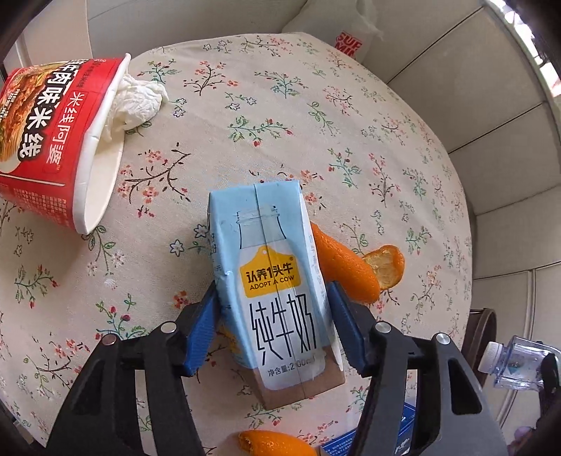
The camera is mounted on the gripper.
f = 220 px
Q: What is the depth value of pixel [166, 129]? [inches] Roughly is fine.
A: approx. 5 in
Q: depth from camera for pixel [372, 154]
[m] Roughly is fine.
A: approx. 0.21 m
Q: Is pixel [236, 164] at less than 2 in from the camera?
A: no
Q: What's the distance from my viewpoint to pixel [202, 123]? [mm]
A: approx. 144 mm
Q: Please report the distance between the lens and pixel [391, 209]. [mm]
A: approx. 197 mm
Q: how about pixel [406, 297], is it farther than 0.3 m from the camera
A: no
